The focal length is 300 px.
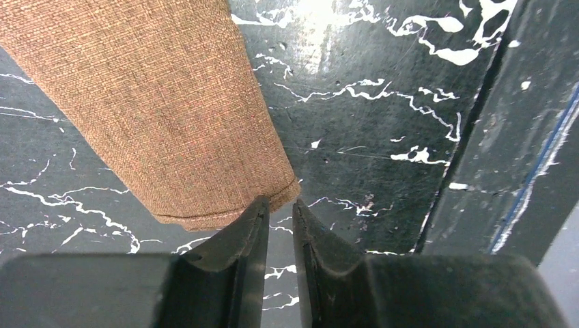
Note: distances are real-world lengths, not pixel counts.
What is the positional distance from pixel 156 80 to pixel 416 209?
0.186 m

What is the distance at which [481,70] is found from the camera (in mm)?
176

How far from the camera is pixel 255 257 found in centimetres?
9.1

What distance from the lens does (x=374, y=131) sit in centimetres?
18.1

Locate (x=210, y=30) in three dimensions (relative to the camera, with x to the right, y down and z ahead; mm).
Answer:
(-31, -58, 125)

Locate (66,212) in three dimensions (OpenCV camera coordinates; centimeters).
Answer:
(-12.9, 2.7, 17.3)

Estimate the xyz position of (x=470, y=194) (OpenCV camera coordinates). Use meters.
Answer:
(0.139, 0.021, 0.218)

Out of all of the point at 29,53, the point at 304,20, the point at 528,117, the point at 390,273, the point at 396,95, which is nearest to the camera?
the point at 390,273

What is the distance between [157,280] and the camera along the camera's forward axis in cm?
3.2

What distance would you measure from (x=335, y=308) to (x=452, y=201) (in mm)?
202

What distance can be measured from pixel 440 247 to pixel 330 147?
0.136 metres

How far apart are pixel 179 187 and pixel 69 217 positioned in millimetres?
83

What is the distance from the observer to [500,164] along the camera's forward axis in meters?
0.210

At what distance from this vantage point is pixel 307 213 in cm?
11.7

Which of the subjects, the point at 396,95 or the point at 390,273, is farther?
the point at 396,95

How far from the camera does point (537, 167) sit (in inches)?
8.42

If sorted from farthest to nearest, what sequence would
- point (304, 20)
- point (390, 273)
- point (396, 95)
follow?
1. point (396, 95)
2. point (304, 20)
3. point (390, 273)

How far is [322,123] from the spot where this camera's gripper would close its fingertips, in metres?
0.056

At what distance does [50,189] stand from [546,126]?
1.048ft

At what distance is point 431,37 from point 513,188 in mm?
139

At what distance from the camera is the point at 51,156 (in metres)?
0.159

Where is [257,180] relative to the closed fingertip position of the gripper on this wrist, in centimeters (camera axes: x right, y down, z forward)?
(-1.1, -1.1, 0.5)

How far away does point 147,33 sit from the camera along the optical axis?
0.117 metres

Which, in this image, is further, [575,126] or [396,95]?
[575,126]

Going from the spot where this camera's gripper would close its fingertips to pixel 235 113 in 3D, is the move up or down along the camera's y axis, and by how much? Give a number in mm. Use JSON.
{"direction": "up", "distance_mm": 43}

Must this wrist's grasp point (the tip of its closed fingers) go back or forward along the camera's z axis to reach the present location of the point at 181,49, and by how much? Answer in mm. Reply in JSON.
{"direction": "back", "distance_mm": 26}

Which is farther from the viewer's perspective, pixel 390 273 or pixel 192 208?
pixel 192 208
